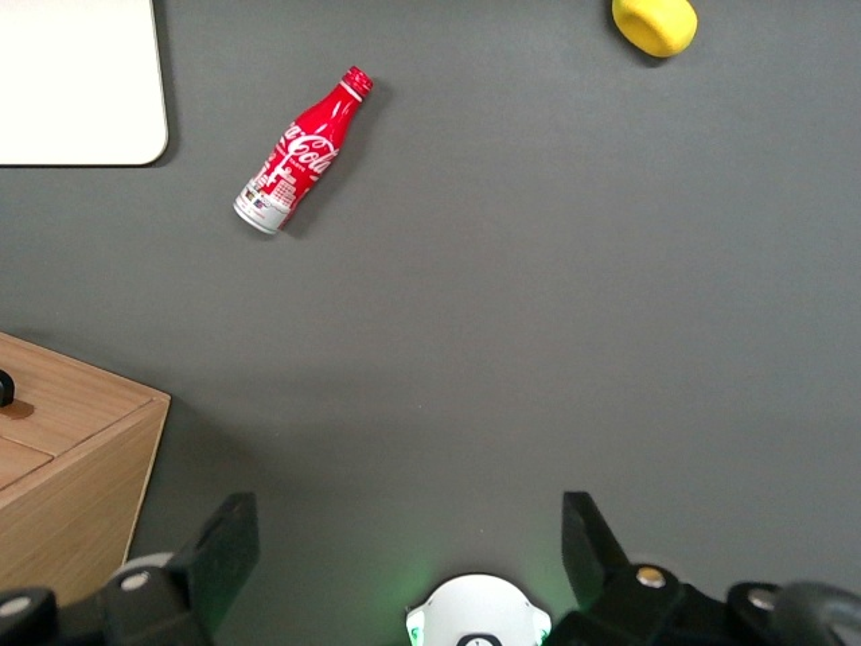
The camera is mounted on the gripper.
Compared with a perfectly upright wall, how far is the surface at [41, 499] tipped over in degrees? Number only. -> 1
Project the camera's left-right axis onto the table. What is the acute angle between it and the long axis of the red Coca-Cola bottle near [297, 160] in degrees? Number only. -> 48
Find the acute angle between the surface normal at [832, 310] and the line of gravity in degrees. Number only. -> 0
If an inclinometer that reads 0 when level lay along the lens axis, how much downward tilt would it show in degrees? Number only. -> 77
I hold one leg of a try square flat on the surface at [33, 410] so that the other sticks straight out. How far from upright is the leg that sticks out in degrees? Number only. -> 88
